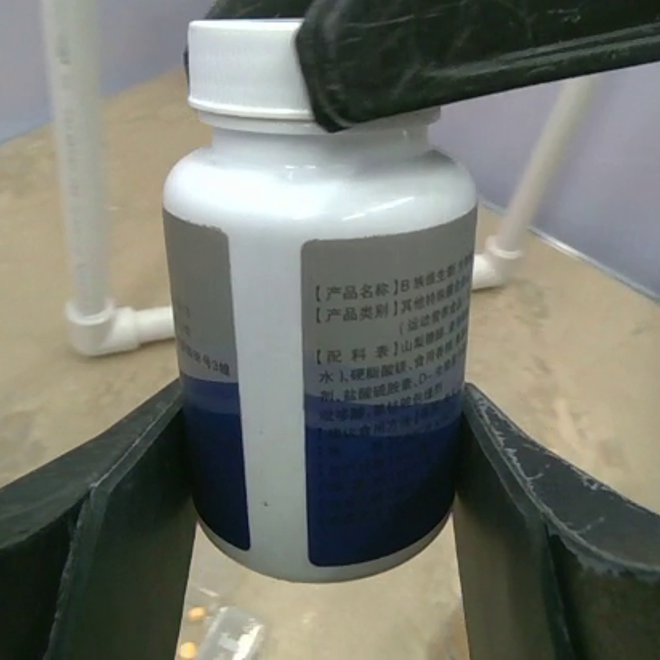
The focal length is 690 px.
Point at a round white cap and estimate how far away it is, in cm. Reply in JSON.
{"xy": [247, 84], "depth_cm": 9.2}
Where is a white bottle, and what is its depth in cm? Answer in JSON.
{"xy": [317, 218], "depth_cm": 9.2}
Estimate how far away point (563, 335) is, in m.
0.669
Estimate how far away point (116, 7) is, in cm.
74.1
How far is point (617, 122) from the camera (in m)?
0.724
